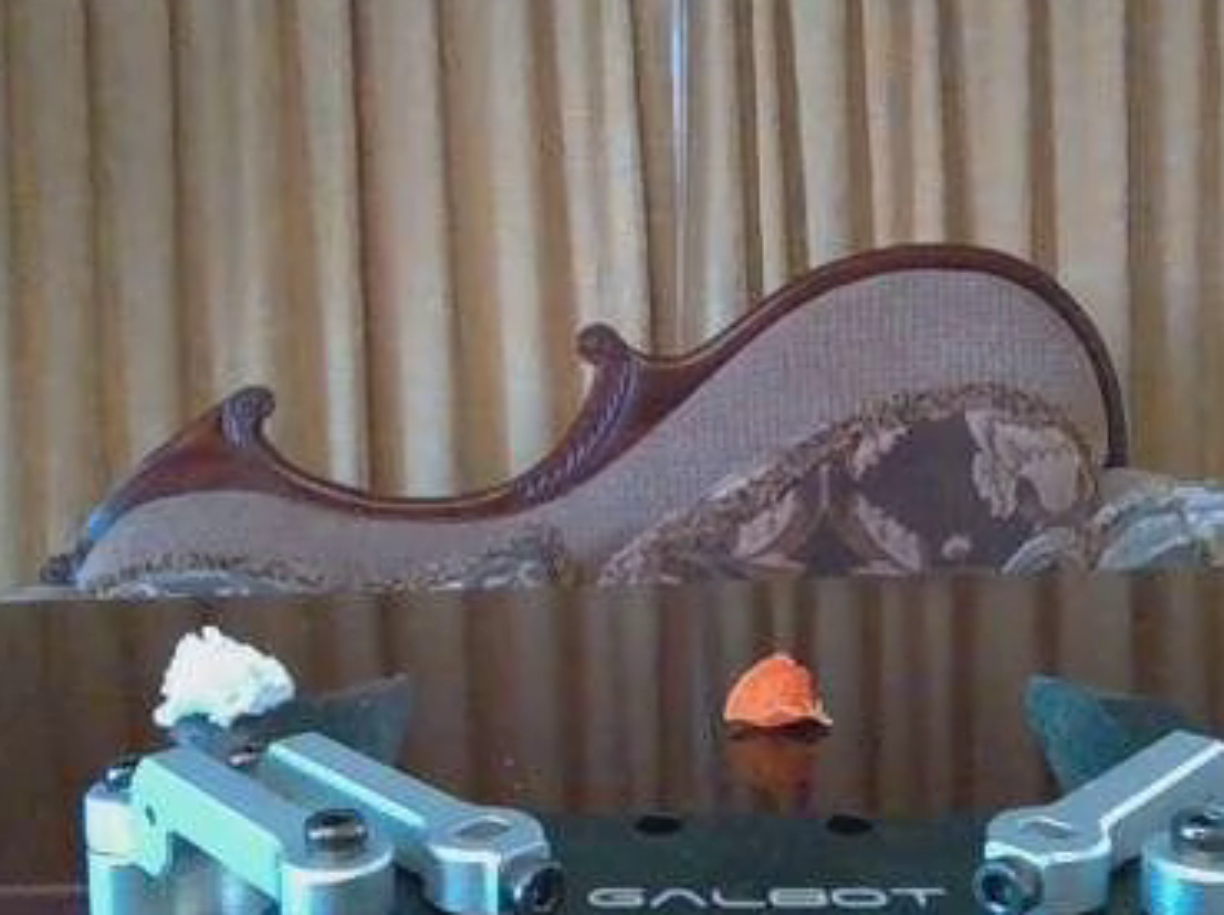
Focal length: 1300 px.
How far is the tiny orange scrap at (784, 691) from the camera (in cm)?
56.4
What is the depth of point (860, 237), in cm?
256.3
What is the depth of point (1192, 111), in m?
2.545
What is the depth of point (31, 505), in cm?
261.2
